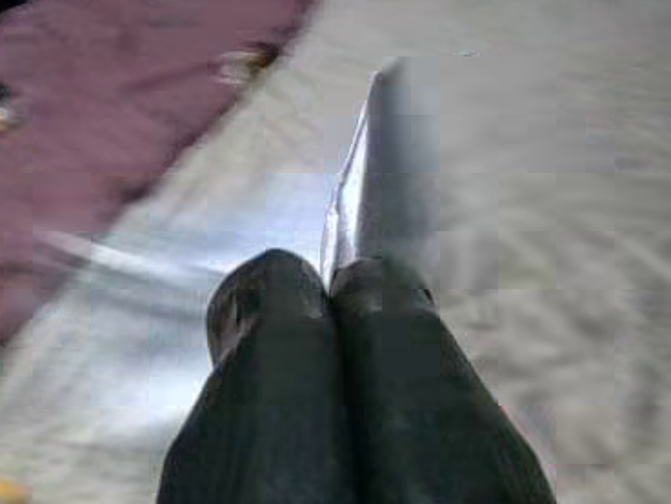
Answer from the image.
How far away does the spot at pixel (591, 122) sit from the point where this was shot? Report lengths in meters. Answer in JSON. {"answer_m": 0.899}
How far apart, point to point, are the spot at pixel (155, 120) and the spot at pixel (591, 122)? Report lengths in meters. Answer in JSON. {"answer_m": 0.507}
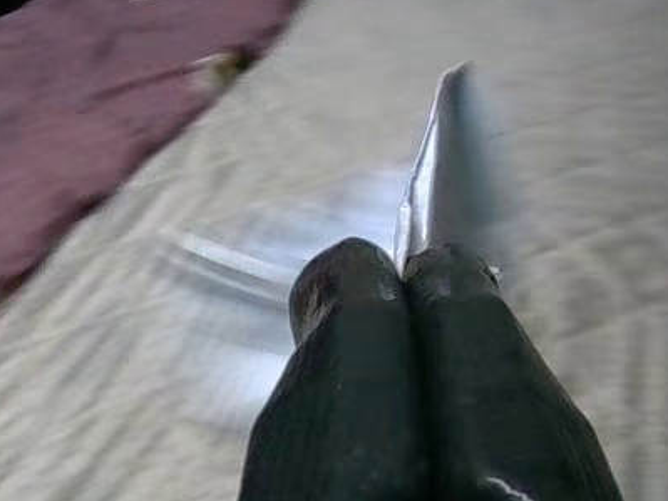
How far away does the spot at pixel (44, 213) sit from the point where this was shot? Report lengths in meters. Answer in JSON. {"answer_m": 0.659}
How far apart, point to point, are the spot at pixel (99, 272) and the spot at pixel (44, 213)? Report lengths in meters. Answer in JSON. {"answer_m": 0.088}
